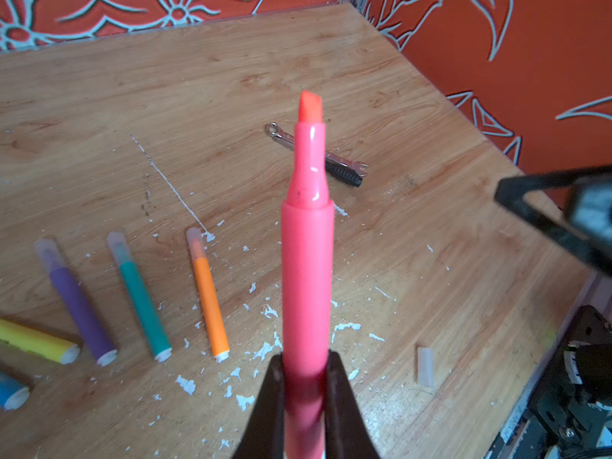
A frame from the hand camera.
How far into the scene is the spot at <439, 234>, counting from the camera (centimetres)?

Looks like 38.5 centimetres.

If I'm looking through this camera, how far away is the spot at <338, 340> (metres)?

0.291 metres from the camera.

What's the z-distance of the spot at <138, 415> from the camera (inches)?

The depth is 8.9 inches.

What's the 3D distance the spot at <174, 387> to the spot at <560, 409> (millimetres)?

roughly 429 millimetres

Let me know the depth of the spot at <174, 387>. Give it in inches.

Depth: 9.4 inches.

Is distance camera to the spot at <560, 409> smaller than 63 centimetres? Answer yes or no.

Yes.

